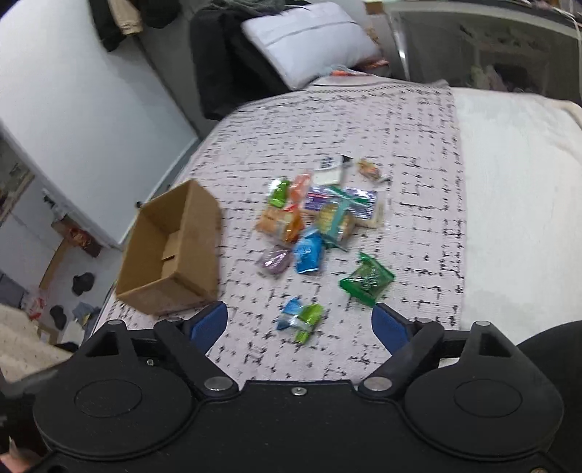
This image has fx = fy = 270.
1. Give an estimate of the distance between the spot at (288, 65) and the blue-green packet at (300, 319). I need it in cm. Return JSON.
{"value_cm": 65.9}
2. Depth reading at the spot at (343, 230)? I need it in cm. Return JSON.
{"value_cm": 34.1}
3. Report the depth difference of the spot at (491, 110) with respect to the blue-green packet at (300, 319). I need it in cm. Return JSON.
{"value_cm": 11.3}
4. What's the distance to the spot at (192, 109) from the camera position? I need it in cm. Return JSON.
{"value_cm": 152.3}
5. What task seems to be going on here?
Probably sorting small packets into a box
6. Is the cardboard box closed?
No, it's open
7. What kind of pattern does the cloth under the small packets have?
Dark floral motifs on white
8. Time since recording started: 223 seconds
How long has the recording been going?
223 seconds
